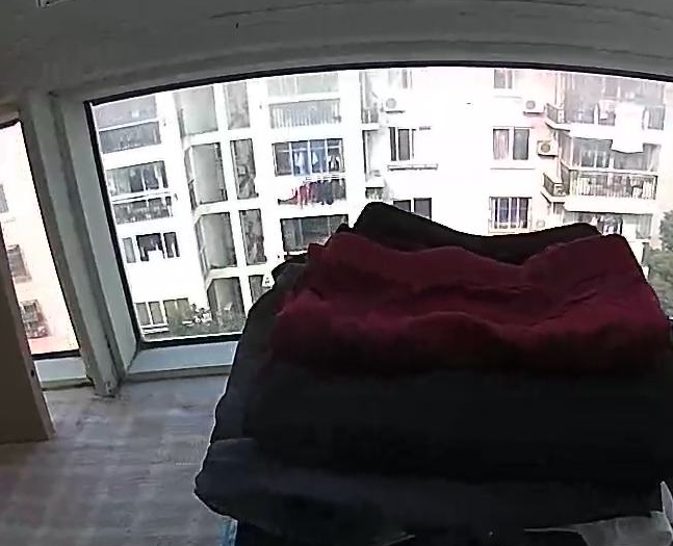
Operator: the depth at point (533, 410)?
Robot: 0.287 metres.
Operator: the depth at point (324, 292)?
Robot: 0.378 metres.
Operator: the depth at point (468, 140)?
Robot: 0.613 metres.
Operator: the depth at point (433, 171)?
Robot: 0.630 metres.
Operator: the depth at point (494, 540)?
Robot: 0.315 metres.
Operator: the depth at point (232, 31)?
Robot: 0.513 metres.
